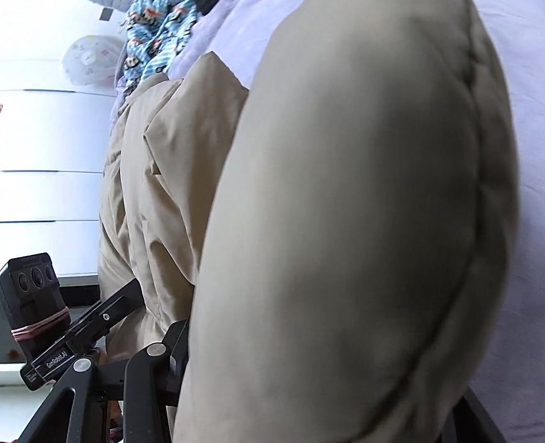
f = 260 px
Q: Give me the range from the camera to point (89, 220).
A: 153 cm
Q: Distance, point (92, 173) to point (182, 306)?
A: 203 cm
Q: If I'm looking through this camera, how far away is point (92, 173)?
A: 159 cm
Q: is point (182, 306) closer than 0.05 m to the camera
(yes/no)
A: No
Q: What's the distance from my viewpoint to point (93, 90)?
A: 161 cm
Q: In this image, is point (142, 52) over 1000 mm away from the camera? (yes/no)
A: No
